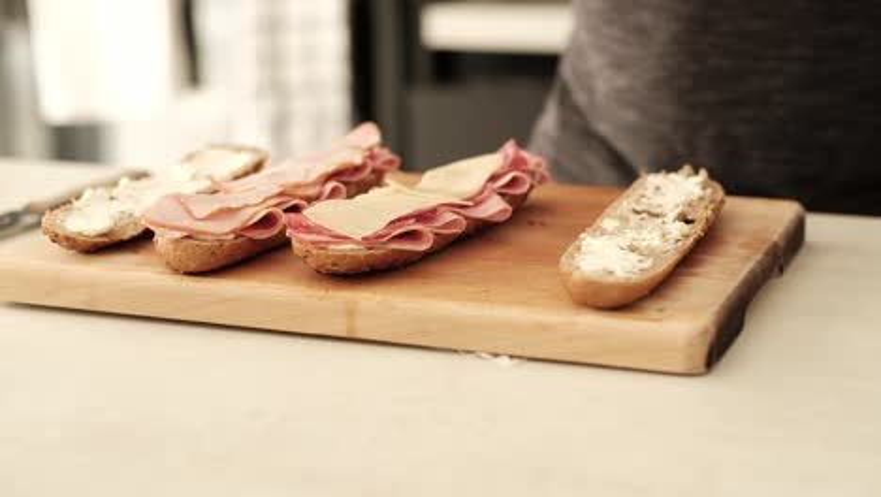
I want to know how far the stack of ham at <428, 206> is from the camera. approx. 4.4 feet
